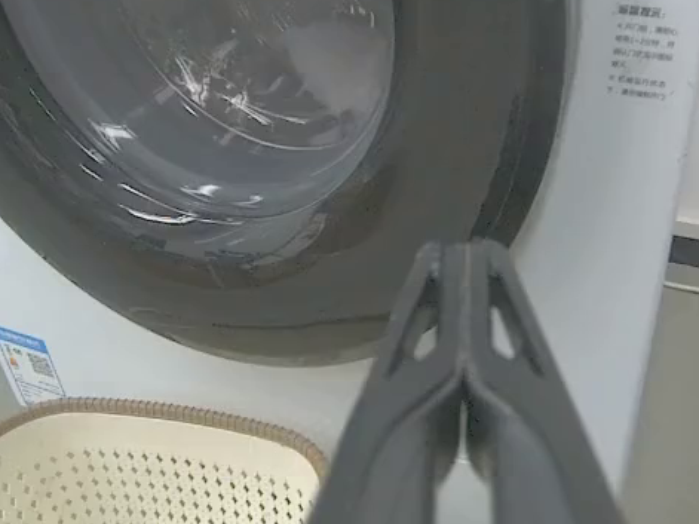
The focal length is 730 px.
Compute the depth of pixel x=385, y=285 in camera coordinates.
About 43.0 cm
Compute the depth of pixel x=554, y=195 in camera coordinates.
About 39.6 cm
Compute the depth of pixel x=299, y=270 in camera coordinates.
About 46.0 cm
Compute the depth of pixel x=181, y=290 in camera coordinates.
About 51.9 cm
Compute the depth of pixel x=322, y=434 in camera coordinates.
About 60.4 cm
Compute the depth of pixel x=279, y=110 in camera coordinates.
About 50.0 cm
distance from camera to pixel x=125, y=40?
About 53.3 cm
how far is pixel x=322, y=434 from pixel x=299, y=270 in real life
About 19.7 cm
